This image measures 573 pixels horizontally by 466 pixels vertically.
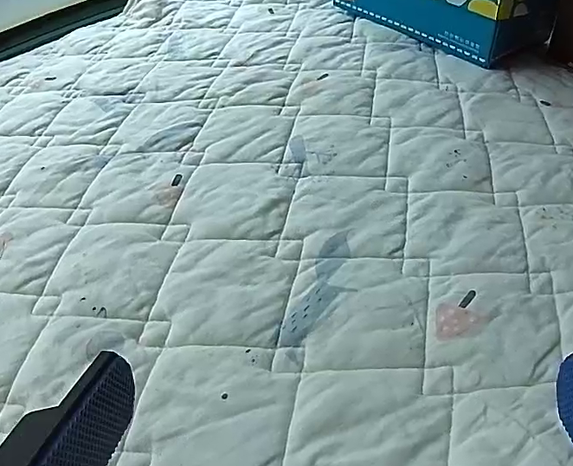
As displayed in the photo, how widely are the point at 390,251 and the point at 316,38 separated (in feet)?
1.014

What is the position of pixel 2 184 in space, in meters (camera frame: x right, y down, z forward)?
(-0.232, -0.036, 0.388)

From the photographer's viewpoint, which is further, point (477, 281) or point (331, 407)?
point (477, 281)

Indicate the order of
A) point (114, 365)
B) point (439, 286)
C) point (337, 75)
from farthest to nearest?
point (337, 75)
point (439, 286)
point (114, 365)

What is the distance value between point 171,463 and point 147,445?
1.6 centimetres

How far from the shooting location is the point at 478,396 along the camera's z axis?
0.806 feet

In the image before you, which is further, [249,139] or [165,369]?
[249,139]

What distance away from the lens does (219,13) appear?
604 millimetres

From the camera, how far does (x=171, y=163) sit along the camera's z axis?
1.301 ft

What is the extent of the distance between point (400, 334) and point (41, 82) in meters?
0.448

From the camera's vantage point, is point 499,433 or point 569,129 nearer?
point 499,433

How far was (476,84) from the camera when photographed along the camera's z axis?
46.1 cm

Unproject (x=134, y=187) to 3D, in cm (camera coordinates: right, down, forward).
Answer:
(-11.1, -3.2, 37.7)

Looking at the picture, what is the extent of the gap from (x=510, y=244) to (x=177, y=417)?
22.4 cm

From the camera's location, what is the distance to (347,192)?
1.185 feet

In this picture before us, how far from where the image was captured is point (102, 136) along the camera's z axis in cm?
42.8

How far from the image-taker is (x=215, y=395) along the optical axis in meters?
0.257

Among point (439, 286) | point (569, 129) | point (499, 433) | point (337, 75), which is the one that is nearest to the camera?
point (499, 433)

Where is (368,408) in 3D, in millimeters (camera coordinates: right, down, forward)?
(38, 85, 247)

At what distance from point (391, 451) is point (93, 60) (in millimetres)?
496

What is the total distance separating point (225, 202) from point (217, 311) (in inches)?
3.62

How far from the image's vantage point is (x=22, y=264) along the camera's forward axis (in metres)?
0.325

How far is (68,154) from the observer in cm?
40.9
